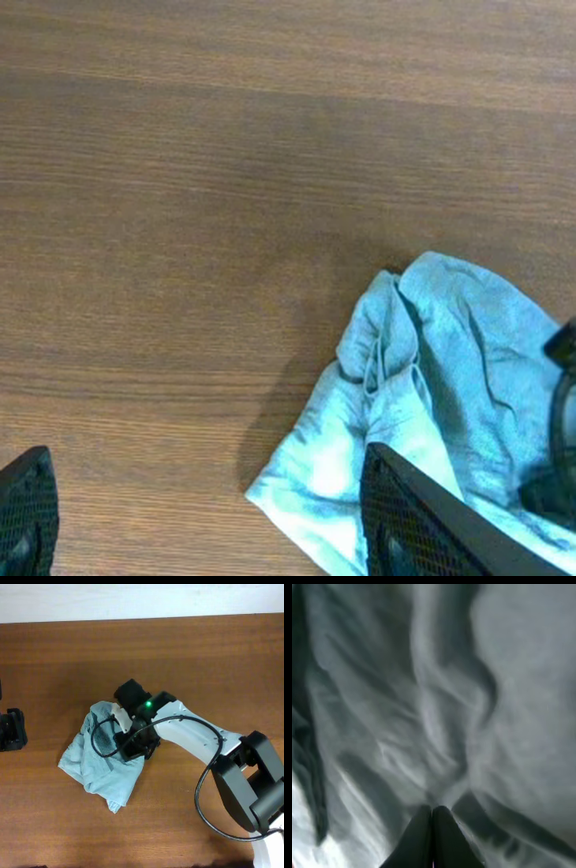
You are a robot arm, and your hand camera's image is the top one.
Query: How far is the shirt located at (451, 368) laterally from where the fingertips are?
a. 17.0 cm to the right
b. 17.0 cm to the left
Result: a
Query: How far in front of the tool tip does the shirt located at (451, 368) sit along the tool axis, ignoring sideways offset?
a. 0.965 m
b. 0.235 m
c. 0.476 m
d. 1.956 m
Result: b
